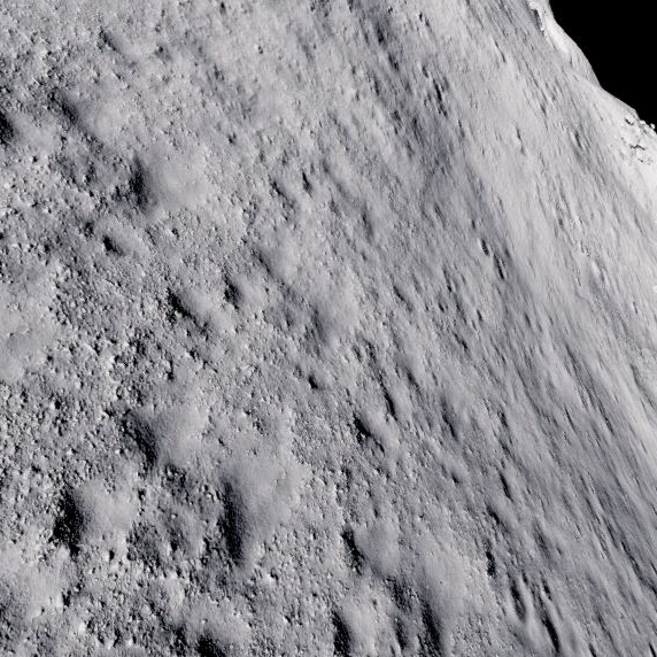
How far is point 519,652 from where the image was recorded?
710 cm

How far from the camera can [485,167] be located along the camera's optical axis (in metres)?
17.4

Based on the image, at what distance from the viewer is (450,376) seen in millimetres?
9860

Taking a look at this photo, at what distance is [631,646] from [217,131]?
54.2 feet

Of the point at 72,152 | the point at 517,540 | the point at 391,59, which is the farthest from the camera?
the point at 391,59

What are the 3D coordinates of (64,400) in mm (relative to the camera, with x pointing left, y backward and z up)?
(3359, -4707, -923)

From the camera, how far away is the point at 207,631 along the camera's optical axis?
14.8ft

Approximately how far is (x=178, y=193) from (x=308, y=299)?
3222 mm

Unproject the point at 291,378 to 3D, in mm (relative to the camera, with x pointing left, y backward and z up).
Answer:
(691, -6832, -942)

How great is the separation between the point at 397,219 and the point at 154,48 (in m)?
7.28

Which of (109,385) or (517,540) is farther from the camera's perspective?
(517,540)

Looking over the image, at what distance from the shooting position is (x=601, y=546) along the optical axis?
10.7 meters

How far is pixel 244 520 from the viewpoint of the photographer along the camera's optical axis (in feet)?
17.4

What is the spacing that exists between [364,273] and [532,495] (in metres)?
7.50

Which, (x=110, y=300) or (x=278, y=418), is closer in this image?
(x=110, y=300)

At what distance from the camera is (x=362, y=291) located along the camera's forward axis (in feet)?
29.9

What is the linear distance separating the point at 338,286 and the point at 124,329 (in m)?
4.65

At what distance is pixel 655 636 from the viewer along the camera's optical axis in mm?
10203

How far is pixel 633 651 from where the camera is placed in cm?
930

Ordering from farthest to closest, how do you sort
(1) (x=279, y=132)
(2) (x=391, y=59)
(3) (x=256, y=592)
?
1. (2) (x=391, y=59)
2. (1) (x=279, y=132)
3. (3) (x=256, y=592)

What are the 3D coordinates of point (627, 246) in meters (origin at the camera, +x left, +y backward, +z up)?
(-22.18, -27.12, 6.04)

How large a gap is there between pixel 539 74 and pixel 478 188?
21904 mm

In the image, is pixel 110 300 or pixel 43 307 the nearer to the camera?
pixel 43 307
